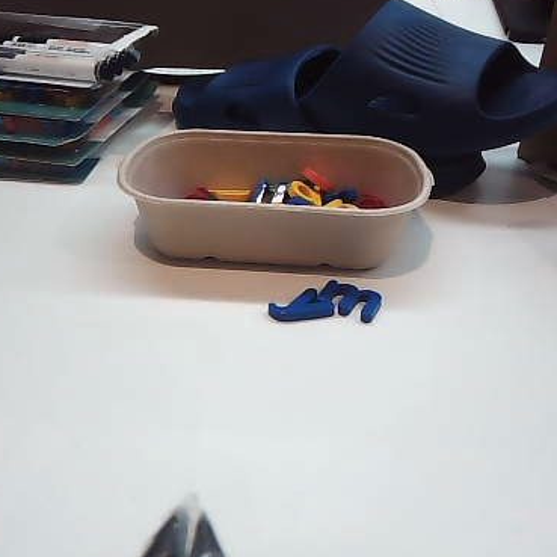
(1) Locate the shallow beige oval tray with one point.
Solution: (273, 231)
